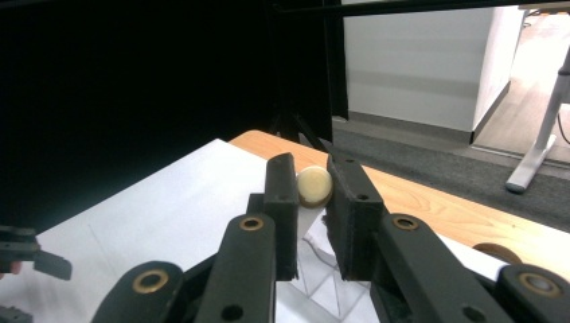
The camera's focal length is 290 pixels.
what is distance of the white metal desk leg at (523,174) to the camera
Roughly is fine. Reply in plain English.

The distance from the camera to the white metal desk leg at (523,174) is 125 centimetres.

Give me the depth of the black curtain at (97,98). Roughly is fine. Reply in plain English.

Seen from the camera, the black curtain at (97,98) lies at a depth of 89 centimetres.

